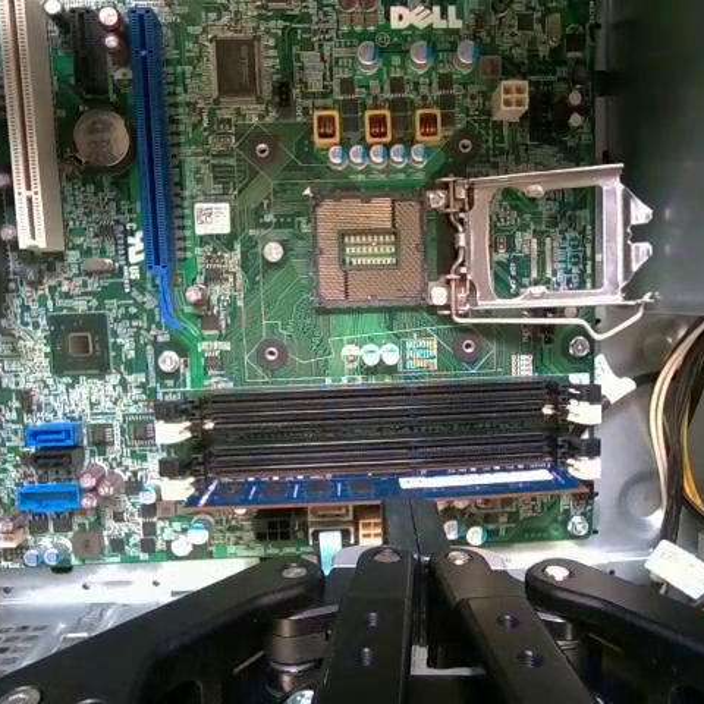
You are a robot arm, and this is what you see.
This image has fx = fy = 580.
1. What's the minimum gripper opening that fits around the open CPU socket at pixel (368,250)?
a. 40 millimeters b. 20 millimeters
a.
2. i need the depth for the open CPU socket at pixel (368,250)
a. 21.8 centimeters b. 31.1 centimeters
a.
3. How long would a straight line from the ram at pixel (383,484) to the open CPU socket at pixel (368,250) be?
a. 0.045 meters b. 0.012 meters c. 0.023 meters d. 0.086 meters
d.
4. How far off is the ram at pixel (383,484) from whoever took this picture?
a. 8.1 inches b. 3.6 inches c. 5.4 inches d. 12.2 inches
a.
